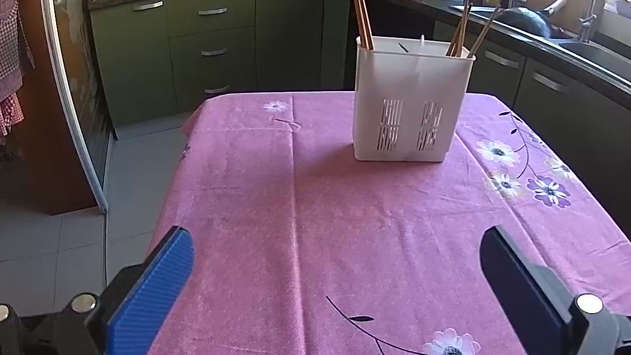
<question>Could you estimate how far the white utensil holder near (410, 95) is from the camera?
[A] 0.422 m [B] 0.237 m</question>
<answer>A</answer>
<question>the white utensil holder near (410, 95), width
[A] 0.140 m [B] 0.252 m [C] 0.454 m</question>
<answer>A</answer>
